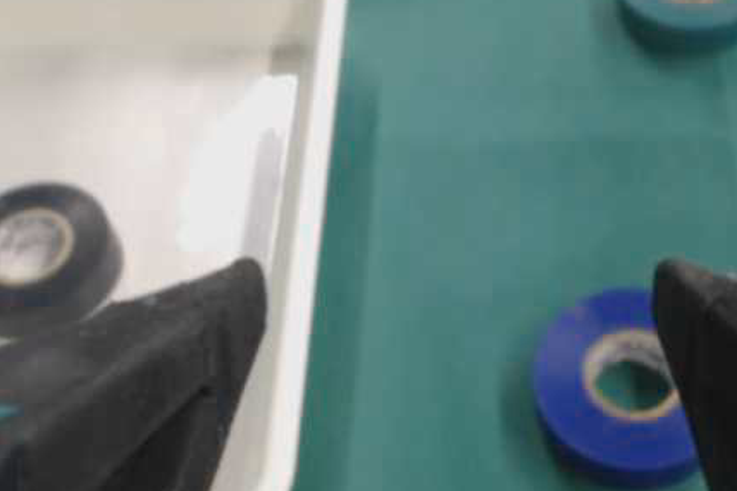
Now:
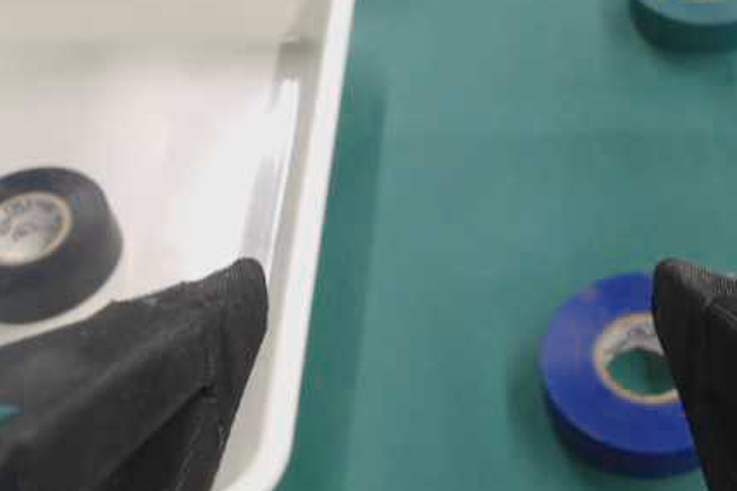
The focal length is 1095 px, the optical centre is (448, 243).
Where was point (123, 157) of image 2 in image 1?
[119, 167]
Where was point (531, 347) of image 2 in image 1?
[522, 360]
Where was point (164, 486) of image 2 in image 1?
on the gripper
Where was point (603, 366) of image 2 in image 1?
[592, 381]
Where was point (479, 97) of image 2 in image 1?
[469, 101]
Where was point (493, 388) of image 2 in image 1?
[486, 402]
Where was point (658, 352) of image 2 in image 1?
[648, 362]
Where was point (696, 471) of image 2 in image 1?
[683, 482]
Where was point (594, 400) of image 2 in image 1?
[583, 418]
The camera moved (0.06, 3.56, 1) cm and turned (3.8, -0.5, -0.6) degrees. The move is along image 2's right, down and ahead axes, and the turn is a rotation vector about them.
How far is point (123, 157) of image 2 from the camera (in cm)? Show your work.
Same point in image 1: (119, 167)
Lens distortion: small
Corrected for the turn = (119, 167) rotated by (-3.8, 0.5, 0.6) degrees = (131, 236)
Disparity in y = 236 - 157 = 79 px
Pixels from centre = 236 - 243 = -7 px
Depth = (focal length · move down - pixels from centre · move ahead) / disparity = (1095 · 3.56 - (-7) · 1) / 79 = (3898.2 - (-7)) / 79 = 3905.2 / 79 = 49.4 cm
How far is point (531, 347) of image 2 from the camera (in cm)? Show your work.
Same point in image 1: (522, 360)
Lens distortion: small
Corrected for the turn = (522, 360) rotated by (-3.8, 0.5, 0.6) degrees = (531, 435)
Disparity in y = 435 - 347 = 88 px
Pixels from centre = 435 - 243 = 192 px
Depth = (focal length · move down - pixels from centre · move ahead) / disparity = (1095 · 3.56 - 192 · 1) / 88 = (3898.2 - 192) / 88 = 3706.2 / 88 = 42.1 cm
